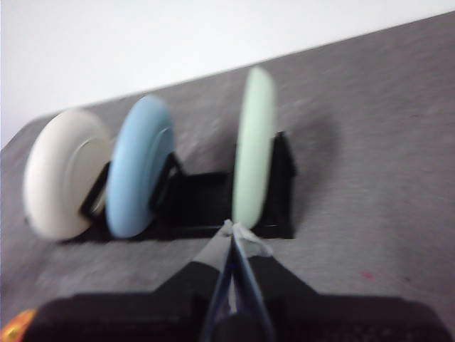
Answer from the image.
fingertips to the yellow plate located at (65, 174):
379 mm
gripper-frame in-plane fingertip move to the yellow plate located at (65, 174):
227 mm to the left / 91 mm down
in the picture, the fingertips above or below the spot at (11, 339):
above
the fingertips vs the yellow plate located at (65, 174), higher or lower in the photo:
lower
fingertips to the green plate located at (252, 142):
173 mm
